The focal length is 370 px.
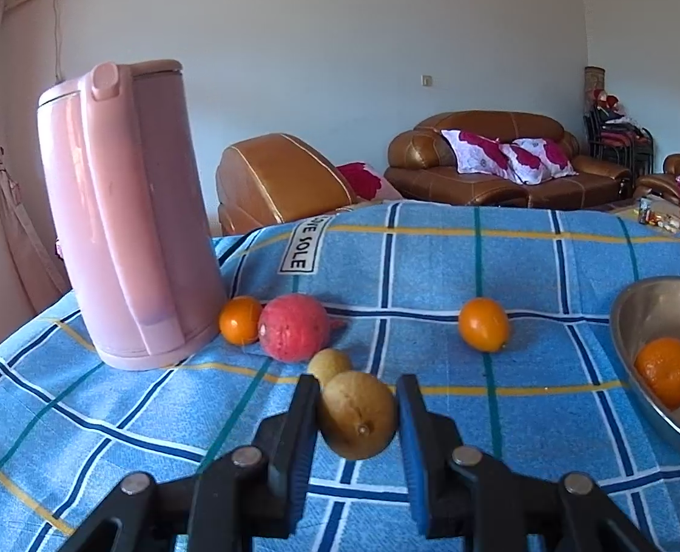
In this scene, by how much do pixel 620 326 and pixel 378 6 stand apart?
9.189 ft

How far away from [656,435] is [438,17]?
10.342 ft

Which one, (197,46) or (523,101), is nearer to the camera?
(197,46)

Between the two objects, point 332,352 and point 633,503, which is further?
point 332,352

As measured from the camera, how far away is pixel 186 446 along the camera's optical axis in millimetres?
187

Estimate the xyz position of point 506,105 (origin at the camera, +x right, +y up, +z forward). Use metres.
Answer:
(1.496, 1.572, 2.889)

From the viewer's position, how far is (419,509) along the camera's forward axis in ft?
0.211

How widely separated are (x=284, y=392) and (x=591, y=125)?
4.295m

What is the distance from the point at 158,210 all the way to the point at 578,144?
414.9 cm

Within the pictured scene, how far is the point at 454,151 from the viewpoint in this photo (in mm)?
2276

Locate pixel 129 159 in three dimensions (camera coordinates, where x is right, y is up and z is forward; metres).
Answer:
(-0.107, 0.060, 0.161)

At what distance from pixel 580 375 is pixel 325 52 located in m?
2.536

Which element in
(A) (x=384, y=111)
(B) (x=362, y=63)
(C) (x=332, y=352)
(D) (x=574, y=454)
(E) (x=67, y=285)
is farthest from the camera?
(A) (x=384, y=111)

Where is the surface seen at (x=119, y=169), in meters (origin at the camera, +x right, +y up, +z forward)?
(-0.111, 0.054, 0.158)

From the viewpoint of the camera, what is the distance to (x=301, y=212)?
1.120 m

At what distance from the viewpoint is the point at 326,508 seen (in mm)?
154

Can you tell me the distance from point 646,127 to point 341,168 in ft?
11.755

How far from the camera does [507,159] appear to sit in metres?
2.258

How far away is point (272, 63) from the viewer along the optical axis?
2.081m

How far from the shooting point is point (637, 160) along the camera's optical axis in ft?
9.017

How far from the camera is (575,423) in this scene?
0.176 m

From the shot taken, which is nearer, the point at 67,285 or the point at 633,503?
the point at 633,503

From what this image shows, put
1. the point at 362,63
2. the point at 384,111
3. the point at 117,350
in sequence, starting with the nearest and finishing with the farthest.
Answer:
the point at 117,350 → the point at 362,63 → the point at 384,111
